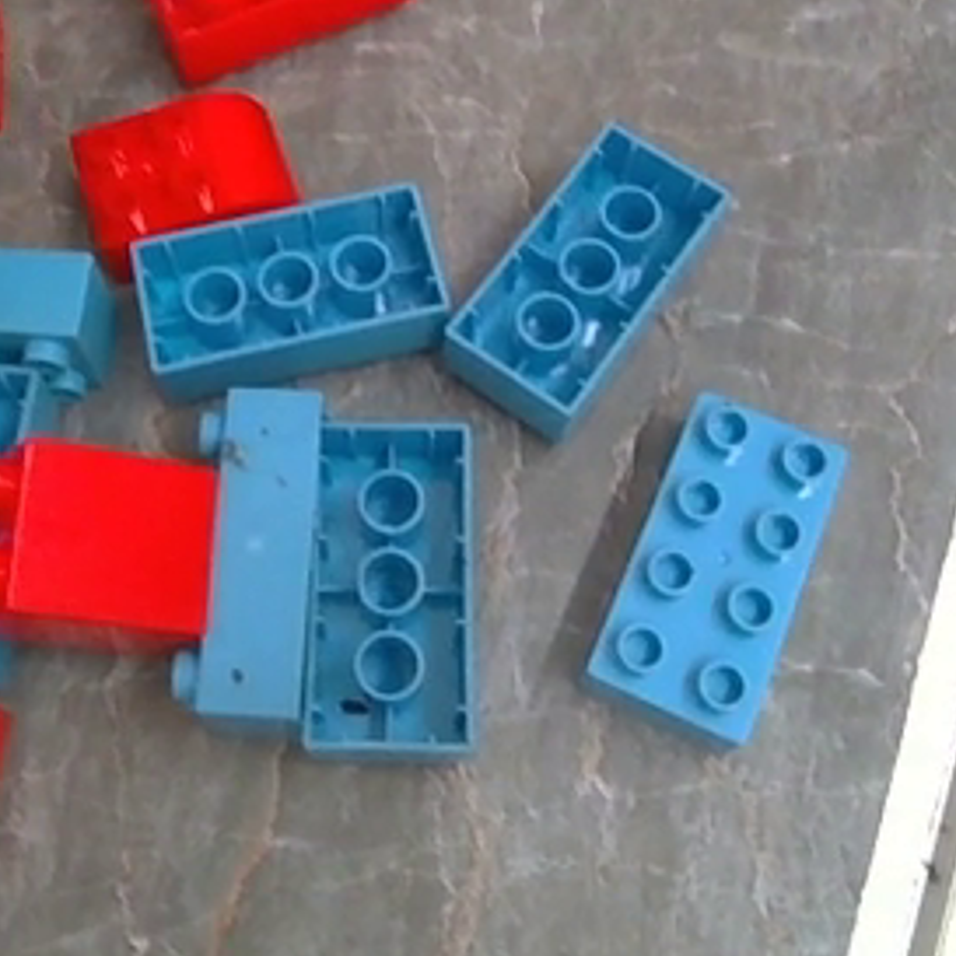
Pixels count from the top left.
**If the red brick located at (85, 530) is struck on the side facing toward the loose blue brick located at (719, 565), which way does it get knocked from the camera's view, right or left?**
left

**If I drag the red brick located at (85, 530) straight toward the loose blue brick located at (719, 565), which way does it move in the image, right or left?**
right

